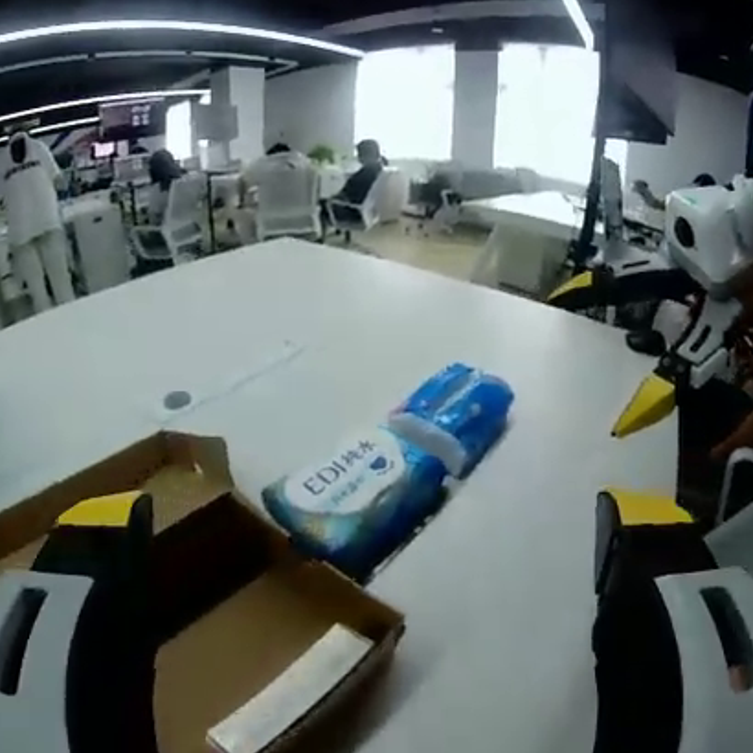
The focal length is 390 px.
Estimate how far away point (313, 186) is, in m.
2.840
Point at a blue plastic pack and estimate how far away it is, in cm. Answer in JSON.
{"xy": [456, 414], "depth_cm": 39.5}
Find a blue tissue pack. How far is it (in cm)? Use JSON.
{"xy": [355, 505], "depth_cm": 27.6}
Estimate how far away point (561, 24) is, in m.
3.243
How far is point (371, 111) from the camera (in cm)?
535.3
